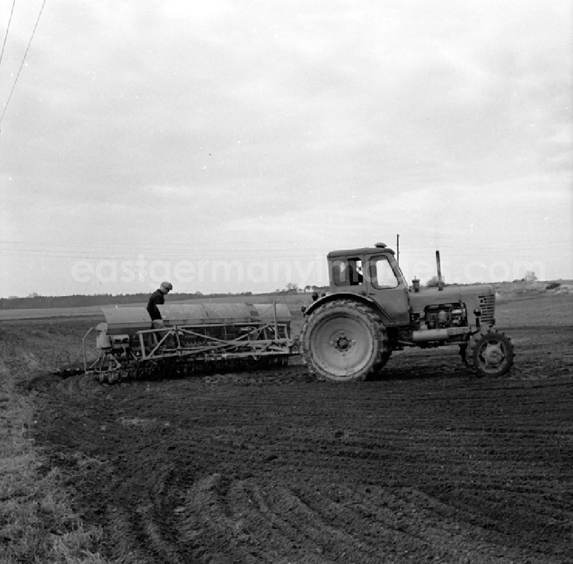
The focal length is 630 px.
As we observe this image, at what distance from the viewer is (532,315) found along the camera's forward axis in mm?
29656

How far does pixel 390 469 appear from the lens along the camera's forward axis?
5.76 m

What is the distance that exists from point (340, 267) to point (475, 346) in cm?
265

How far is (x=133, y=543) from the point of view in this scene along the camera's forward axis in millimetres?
4344

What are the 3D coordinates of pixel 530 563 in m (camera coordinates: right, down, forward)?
(1.46, 1.69, 3.80)

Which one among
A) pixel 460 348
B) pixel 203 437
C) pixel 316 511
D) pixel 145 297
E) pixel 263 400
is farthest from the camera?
pixel 145 297

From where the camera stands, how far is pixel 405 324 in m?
11.1

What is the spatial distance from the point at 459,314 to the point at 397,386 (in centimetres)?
187

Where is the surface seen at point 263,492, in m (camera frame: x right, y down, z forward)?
(-0.19, 1.76, 5.30)

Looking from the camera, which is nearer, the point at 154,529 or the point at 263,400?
the point at 154,529

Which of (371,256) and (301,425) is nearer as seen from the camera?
(301,425)

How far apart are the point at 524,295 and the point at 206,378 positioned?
123 feet

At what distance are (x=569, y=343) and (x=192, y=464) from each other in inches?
486

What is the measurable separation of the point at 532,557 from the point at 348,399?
5518 millimetres

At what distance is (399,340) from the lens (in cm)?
1130

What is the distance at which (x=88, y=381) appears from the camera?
493 inches

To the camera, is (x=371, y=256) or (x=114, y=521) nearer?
(x=114, y=521)

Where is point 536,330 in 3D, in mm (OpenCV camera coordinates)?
(8273, 1592, 20984)

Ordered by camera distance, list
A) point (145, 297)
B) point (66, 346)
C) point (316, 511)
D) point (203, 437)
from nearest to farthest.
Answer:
point (316, 511) < point (203, 437) < point (66, 346) < point (145, 297)

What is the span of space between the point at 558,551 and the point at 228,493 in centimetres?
257

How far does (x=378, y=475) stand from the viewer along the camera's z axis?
5.59m

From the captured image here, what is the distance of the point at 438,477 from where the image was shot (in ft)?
17.9

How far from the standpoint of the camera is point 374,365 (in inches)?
423
